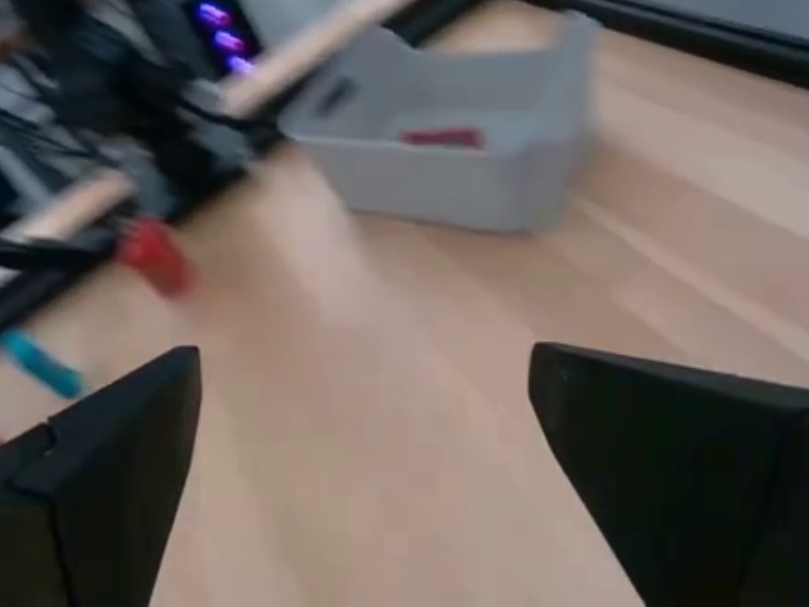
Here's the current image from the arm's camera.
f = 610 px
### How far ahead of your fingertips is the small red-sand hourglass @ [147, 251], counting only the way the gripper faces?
37.0 cm.

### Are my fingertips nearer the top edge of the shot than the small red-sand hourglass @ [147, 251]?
No.

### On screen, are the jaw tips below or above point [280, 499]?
Above.

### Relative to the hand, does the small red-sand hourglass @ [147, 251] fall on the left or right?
Left.

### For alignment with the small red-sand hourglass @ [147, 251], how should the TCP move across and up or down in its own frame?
Left by 14.9 cm; down by 10.3 cm.

